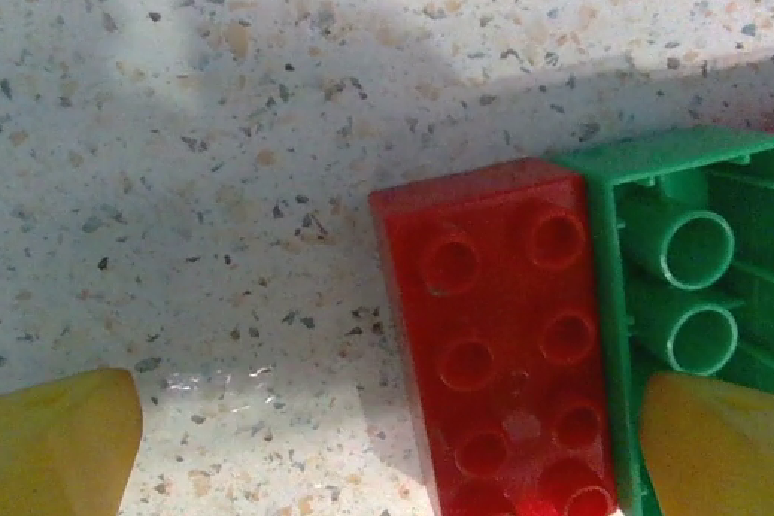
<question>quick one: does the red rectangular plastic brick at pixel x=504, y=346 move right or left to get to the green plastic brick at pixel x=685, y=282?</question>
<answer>Right.</answer>
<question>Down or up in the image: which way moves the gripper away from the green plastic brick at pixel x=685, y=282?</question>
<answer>Down.</answer>
